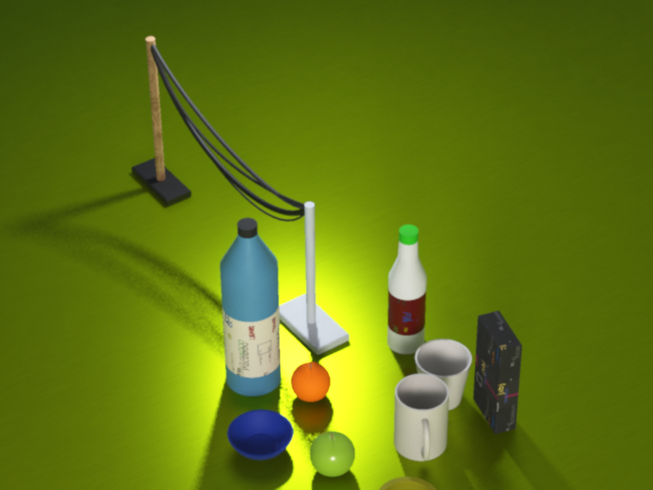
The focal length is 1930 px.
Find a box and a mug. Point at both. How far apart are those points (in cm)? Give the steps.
Box: at (497, 371), depth ≈ 289.0 cm
Mug: at (421, 416), depth ≈ 286.5 cm
Gap in the image plane ≈ 13.2 cm
Depth gap = 289.0 - 286.5 = 2.5 cm
Total distance = √(gap in the image plane² + depth gap²) = √(13.2² + 2.5²) = 13.4 cm
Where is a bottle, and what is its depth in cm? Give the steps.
Position in the image: (406, 296)
Edges: (389, 288), (425, 290)
Span in the image = √((425 - 389)² + (290 - 288)²) = 36 px
True span ≈ 5.8 cm
Distance = focal length · true span / span in the image = 1930 · 5.8 / 36 = 310.9 cm
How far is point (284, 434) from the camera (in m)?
2.949
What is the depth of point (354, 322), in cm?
316.8
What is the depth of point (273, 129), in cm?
359.0
